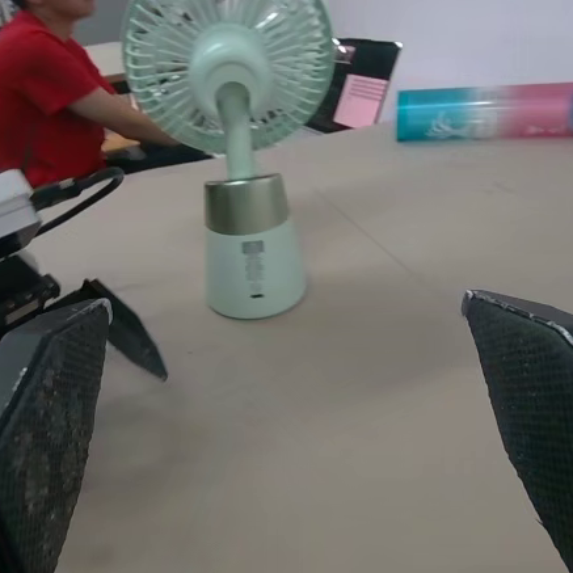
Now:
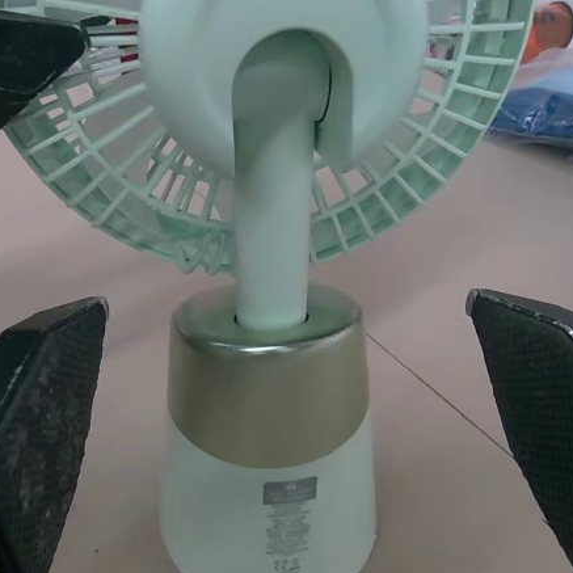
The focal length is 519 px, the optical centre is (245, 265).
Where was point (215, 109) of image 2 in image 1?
moved
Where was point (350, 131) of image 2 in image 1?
moved
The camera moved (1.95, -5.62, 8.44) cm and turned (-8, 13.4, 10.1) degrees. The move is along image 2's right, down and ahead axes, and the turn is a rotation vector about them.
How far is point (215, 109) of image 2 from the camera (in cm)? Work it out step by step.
In image 1: it moved, so can't triangulate
Depth by eye ≈ 7.6 cm
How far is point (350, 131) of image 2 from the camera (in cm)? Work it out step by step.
In image 1: it moved, so can't triangulate
Depth by eye ≈ 8.3 cm
